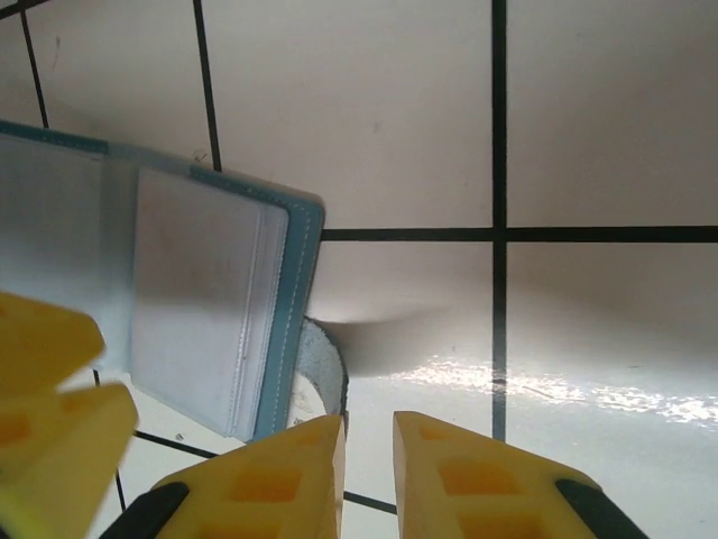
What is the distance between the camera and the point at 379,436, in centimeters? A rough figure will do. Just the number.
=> 16
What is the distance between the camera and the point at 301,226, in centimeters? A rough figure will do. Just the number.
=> 15
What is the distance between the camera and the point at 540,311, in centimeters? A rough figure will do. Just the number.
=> 12
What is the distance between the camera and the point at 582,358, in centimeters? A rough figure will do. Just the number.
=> 12
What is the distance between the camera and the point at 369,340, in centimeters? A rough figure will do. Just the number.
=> 15
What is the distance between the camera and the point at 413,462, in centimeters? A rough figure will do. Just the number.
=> 7
